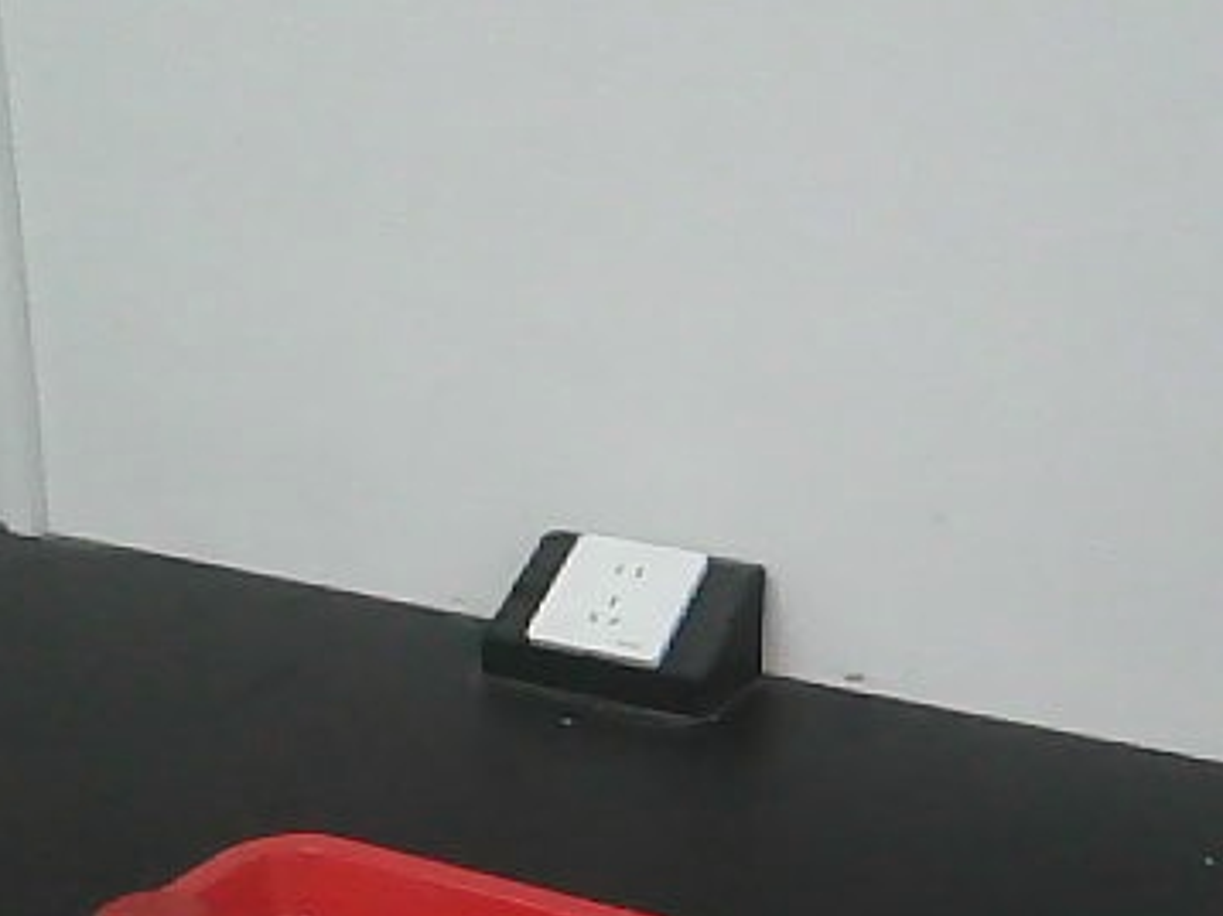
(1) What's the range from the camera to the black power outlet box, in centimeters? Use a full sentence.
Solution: The distance from the camera to the black power outlet box is 95.8cm.
